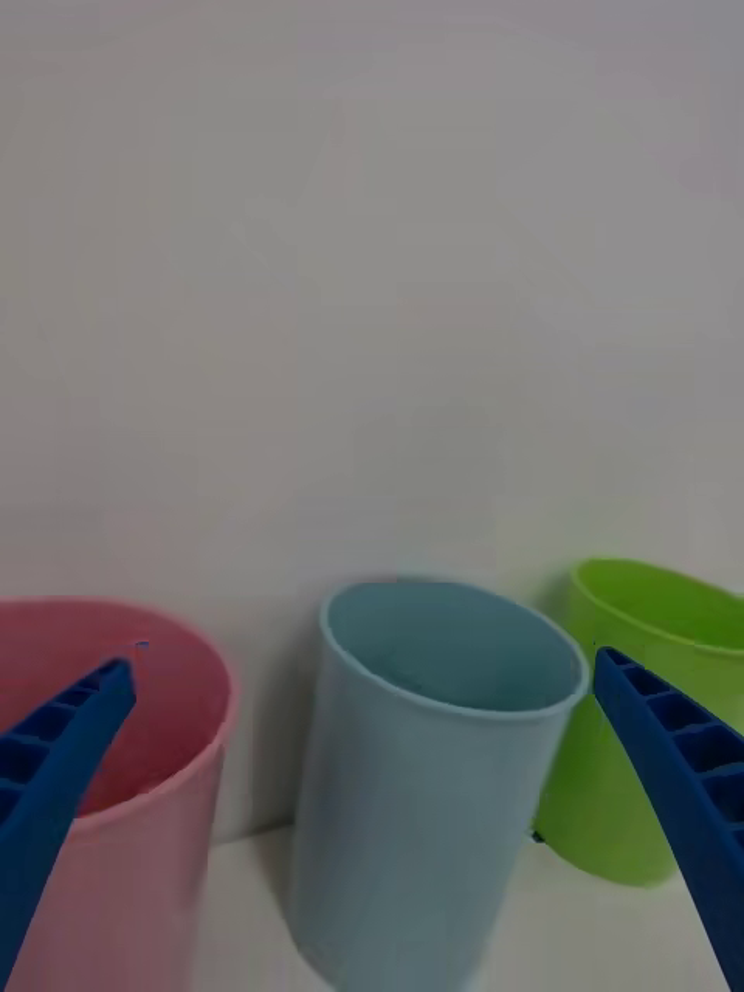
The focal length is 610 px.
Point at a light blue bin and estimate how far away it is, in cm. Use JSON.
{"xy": [427, 746], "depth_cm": 31.3}
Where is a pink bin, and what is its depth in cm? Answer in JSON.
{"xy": [138, 775], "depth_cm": 36.1}
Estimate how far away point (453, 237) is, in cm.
39.0
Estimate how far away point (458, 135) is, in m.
0.369
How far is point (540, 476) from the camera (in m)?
0.499
